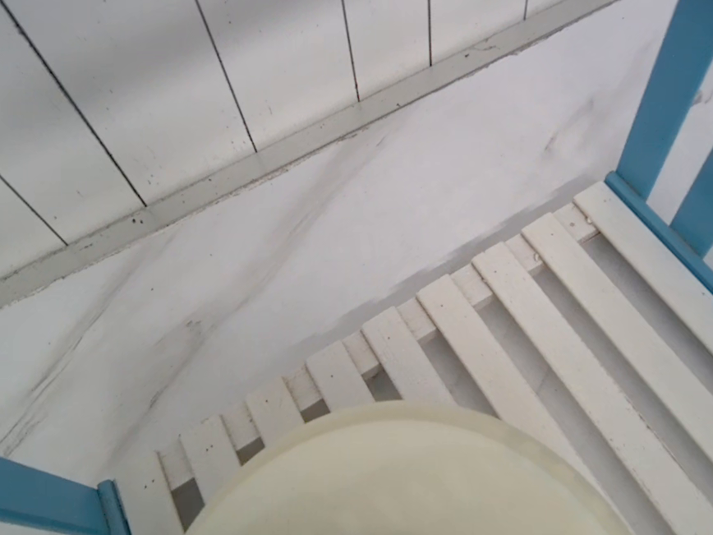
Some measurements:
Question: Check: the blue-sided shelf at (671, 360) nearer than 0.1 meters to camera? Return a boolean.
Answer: false

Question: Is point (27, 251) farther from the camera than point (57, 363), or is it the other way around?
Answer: point (27, 251)

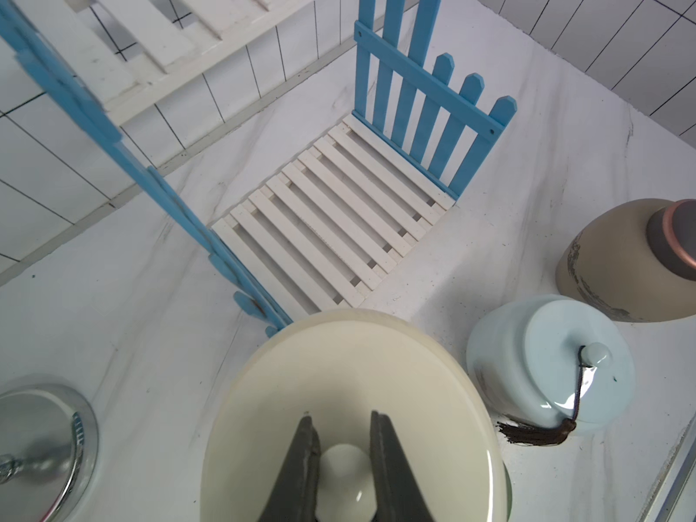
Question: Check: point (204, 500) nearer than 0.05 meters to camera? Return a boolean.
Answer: false

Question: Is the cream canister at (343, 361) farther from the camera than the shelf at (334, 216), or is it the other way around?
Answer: the shelf

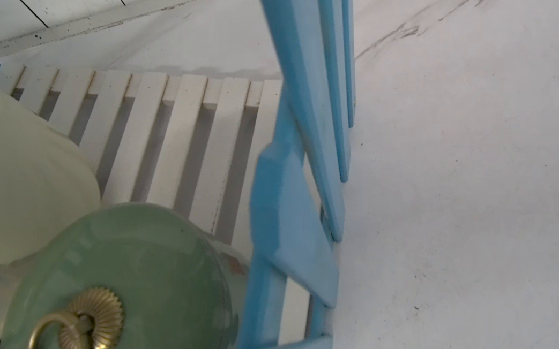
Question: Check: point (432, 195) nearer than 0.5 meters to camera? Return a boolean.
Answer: true

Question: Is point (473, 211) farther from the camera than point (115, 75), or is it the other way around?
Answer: point (115, 75)

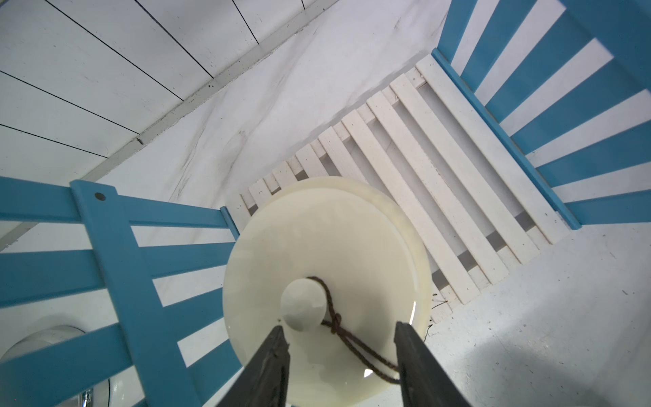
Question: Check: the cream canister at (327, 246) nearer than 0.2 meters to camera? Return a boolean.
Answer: true

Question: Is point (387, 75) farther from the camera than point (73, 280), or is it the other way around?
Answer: point (387, 75)

